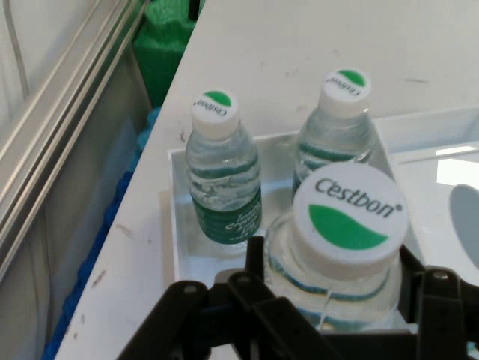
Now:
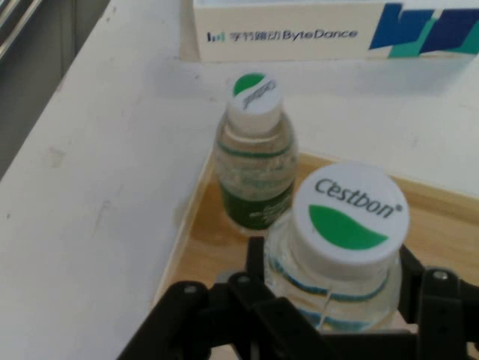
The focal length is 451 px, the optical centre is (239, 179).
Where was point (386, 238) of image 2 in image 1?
moved
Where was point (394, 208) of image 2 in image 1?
moved
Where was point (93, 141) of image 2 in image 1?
out of view
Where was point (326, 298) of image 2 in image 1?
moved
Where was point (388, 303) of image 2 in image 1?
moved
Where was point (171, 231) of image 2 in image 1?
out of view
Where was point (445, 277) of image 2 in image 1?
on the gripper
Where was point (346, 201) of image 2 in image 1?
moved
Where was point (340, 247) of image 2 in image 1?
moved
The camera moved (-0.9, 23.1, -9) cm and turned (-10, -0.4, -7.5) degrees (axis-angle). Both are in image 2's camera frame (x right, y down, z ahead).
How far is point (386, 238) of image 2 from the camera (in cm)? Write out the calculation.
Same point in image 1: it moved, so can't triangulate
Estimated depth ≈ 13.2 cm
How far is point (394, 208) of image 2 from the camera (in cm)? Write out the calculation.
Same point in image 1: it moved, so can't triangulate
Estimated depth ≈ 13.7 cm
